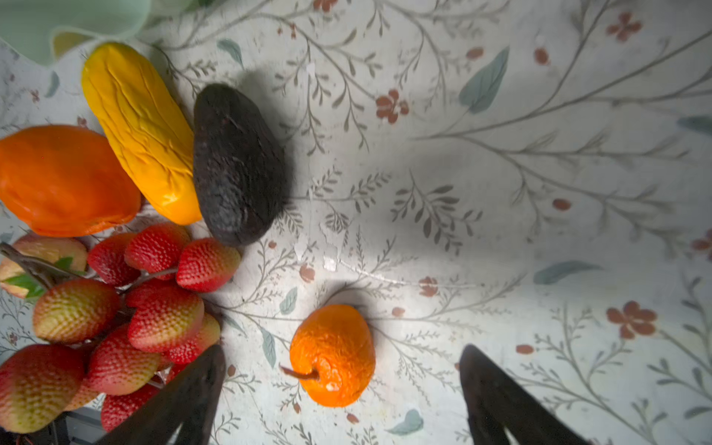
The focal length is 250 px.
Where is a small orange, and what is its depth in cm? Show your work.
Pixel: (332, 353)
Opposite edges: (302, 323), (366, 386)
Size in the image = √((366 - 302)² + (386 - 323)²) = 90 px
Actual size ≈ 4.9 cm
Depth = focal length × actual size / size in the image = 250 × 4.9 / 90 = 13.6 cm
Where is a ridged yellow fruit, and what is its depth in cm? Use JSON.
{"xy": [134, 107], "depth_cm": 16.0}
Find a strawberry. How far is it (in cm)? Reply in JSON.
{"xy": [208, 261], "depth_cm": 16.3}
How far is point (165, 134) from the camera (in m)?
0.159
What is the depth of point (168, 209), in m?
0.160
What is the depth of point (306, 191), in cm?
17.1
